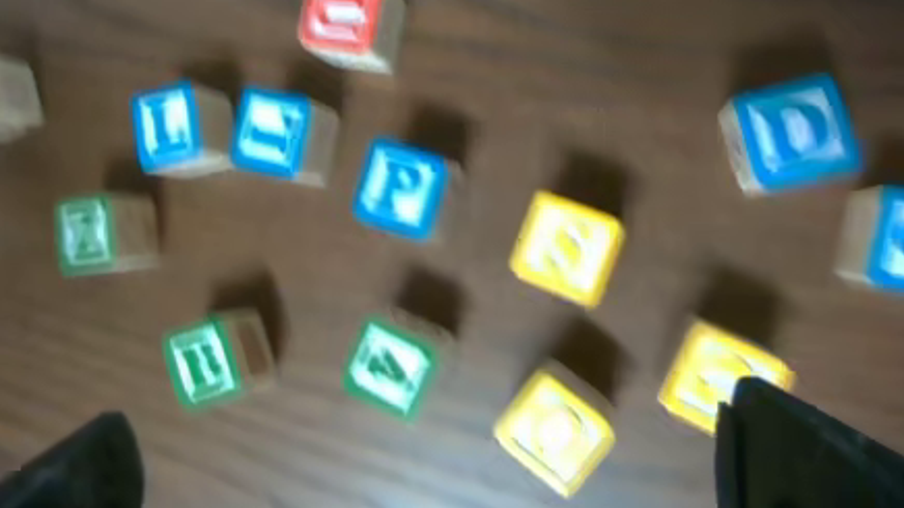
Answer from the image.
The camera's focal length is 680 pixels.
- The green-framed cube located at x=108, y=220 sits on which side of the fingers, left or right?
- left
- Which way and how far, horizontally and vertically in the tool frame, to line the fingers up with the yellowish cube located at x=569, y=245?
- 5.3 cm to the right / 3.5 cm down
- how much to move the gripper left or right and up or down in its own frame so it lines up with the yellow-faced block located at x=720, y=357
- 9.8 cm to the right / 6.0 cm down
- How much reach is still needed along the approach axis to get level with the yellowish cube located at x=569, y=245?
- approx. 13.2 cm
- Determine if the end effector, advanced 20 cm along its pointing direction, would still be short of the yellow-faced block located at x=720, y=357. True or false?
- false
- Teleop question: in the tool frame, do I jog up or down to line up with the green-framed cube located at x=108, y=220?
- down
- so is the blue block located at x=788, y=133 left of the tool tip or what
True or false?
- false
